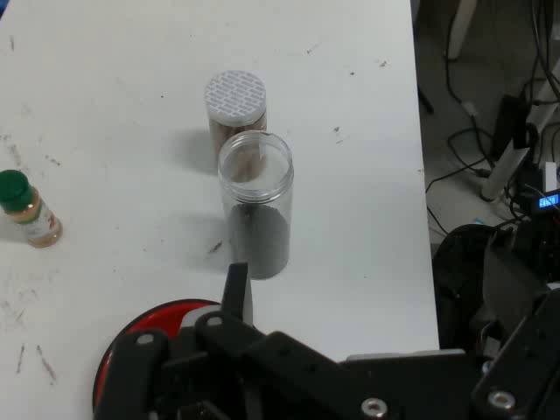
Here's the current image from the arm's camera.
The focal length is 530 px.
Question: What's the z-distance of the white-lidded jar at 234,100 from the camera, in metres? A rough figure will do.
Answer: 0.54 metres.

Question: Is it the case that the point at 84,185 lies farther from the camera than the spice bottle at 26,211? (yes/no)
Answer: Yes.

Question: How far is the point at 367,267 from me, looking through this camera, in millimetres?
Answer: 577 millimetres.

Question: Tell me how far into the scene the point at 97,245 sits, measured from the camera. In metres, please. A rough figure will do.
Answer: 0.59 metres.

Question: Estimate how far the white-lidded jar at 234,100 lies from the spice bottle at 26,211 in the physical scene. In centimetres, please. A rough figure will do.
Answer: 23 centimetres.

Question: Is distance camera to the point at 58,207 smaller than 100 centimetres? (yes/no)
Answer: Yes.

